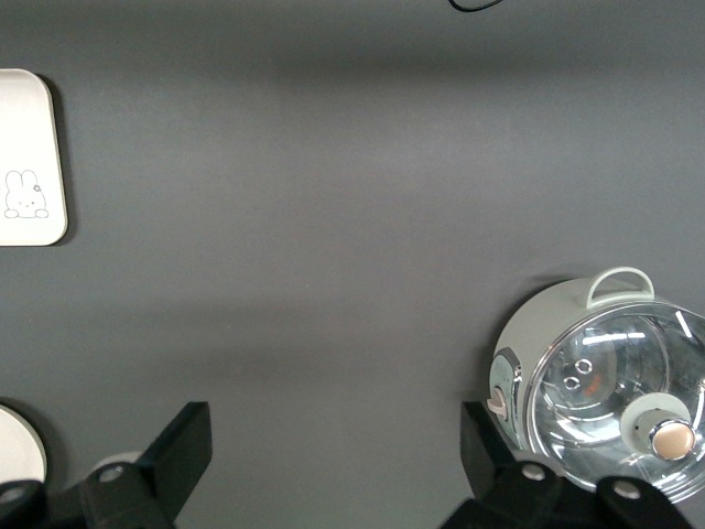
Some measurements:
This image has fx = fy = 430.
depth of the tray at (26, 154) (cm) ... 55.0
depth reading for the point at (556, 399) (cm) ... 47.9
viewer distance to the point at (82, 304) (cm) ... 58.6
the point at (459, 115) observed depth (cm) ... 52.8
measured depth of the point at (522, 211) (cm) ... 54.7
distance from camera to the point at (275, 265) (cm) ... 56.8
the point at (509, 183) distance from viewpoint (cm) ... 54.2
